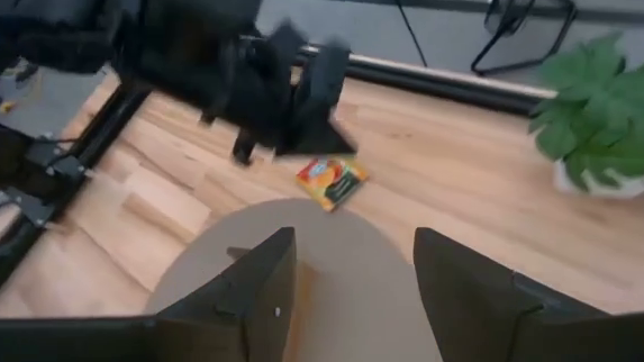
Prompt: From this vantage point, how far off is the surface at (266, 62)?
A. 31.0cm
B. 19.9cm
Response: A. 31.0cm

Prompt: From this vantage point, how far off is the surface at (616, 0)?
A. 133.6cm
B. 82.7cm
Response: A. 133.6cm

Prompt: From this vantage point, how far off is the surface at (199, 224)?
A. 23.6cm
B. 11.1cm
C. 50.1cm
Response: C. 50.1cm

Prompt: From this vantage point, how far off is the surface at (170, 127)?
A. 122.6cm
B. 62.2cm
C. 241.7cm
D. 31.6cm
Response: B. 62.2cm

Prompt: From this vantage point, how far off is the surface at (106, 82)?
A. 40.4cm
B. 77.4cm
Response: B. 77.4cm

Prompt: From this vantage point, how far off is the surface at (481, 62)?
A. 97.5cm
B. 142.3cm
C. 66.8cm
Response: B. 142.3cm

